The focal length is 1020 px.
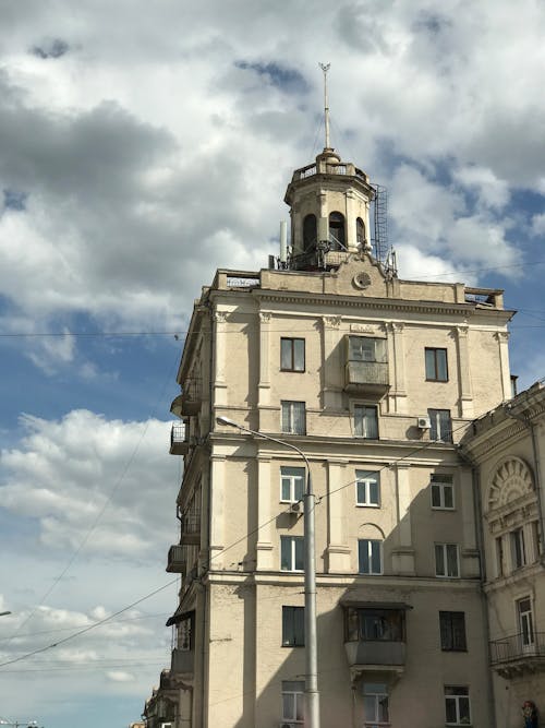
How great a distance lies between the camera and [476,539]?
47.1m

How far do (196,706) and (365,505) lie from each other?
11553mm

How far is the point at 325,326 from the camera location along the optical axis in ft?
162

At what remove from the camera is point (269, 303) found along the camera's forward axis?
1940 inches

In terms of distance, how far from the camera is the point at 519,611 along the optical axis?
43125 mm

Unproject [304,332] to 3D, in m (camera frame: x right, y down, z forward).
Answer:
(1.54, -1.52, 49.22)

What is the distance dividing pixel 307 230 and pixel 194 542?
19058mm

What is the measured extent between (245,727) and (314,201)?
28.4 m

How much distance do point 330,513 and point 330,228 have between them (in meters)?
17.6

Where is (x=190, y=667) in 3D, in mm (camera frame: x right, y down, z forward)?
(-3649, 13436, 45438)

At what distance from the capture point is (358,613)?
4447 centimetres

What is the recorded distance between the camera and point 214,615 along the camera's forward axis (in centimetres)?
4403

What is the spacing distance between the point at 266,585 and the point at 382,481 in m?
7.41

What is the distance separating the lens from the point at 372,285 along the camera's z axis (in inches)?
1998

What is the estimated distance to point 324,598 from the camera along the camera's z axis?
45.0 meters

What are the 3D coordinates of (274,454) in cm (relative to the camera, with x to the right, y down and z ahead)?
(7, 415, 4697)

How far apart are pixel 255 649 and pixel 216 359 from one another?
43.8 feet

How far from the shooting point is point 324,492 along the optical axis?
4681 cm
